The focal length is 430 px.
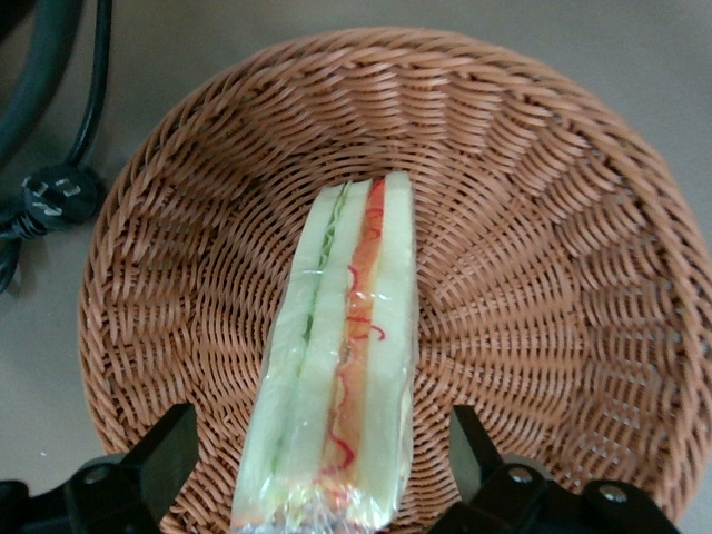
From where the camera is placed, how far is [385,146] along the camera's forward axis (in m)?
0.22

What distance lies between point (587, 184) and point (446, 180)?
0.06m

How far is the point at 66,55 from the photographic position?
0.837 feet

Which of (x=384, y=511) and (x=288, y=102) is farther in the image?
(x=288, y=102)

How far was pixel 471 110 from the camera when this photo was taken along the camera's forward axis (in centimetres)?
19.1

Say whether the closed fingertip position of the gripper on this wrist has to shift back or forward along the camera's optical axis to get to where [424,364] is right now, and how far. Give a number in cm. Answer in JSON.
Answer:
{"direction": "forward", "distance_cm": 6.6}

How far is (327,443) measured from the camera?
0.429ft

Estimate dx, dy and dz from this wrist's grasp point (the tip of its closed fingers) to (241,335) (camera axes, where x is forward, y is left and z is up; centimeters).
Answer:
(8.3, 5.5, 1.7)

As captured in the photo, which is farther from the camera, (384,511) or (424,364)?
(424,364)

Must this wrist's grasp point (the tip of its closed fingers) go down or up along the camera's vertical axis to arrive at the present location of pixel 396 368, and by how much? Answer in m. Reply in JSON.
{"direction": "up", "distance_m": 0.020}

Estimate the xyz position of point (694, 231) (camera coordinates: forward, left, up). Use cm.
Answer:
(16.8, -13.1, 1.6)

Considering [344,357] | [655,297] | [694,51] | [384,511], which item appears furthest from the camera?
[694,51]

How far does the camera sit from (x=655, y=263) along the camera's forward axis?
0.576ft

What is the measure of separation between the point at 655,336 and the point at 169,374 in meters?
0.24

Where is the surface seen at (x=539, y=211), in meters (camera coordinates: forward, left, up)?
(0.215, -0.090, 0.031)

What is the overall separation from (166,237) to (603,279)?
219mm

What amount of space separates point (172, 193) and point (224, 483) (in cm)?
16.3

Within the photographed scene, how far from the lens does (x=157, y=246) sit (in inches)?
8.78

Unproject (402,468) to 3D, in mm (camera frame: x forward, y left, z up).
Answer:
(137, -14, -63)

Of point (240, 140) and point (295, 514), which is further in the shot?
point (240, 140)

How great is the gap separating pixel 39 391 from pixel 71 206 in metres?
0.14

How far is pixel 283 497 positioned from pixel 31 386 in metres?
0.26

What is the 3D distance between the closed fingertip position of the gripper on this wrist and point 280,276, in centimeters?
9.4

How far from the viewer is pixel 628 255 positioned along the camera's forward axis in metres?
0.19

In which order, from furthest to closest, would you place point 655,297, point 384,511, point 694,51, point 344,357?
point 694,51, point 655,297, point 344,357, point 384,511

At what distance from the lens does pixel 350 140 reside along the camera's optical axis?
0.738 feet

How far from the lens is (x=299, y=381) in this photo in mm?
144
